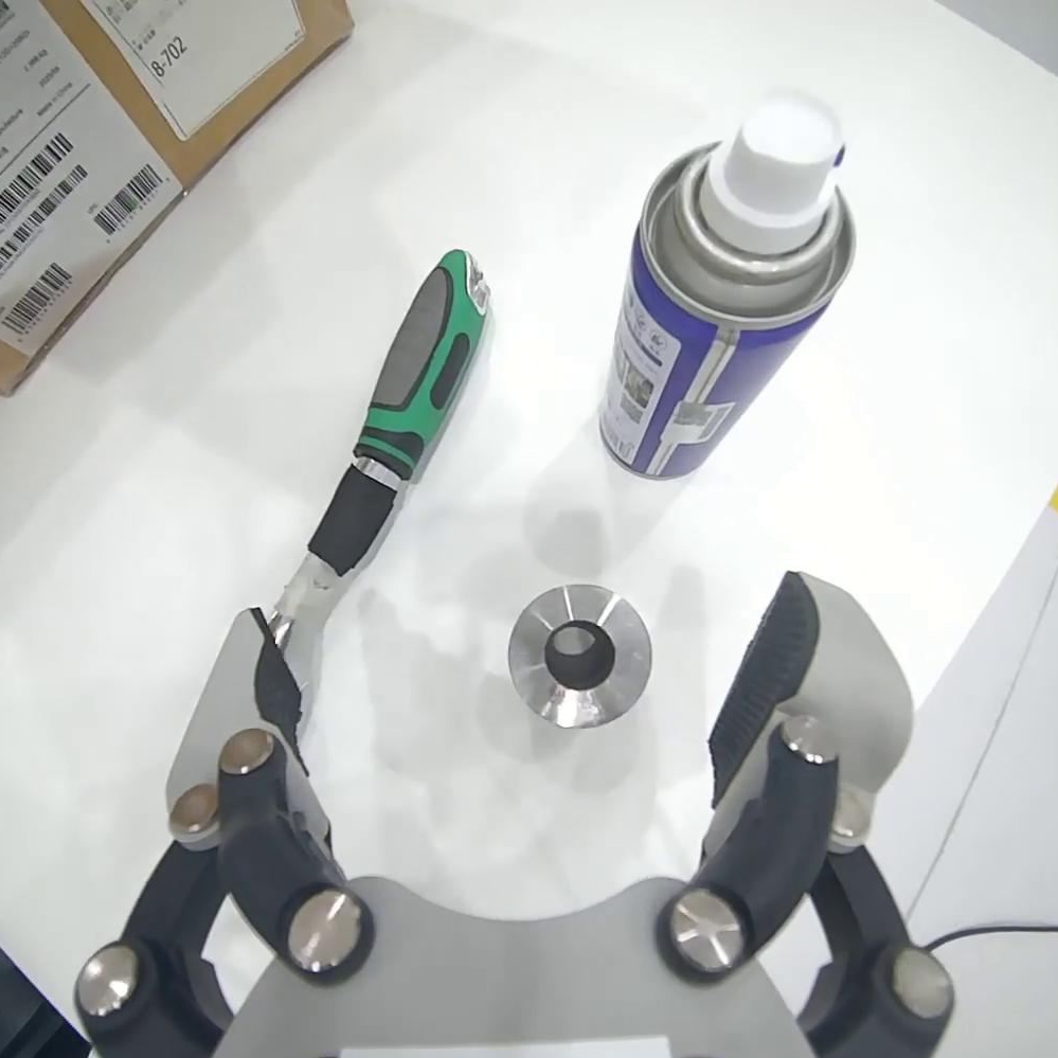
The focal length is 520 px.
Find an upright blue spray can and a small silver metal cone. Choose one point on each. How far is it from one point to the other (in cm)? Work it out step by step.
Upright blue spray can: pixel (714, 326), depth ≈ 10.1 cm
Small silver metal cone: pixel (579, 667), depth ≈ 13.3 cm
Difference in the image plane ≈ 7.9 cm
Depth difference = 13.3 - 10.1 = 3.2 cm
Distance = sqrt(difference in the image plane^2 + depth difference^2) = sqrt(7.9^2 + 3.2^2) = 8.5 cm
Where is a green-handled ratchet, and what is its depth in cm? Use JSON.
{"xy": [406, 405], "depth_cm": 16.9}
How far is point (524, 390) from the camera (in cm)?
19.7
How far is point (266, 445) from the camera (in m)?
0.201
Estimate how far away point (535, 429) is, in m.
0.195
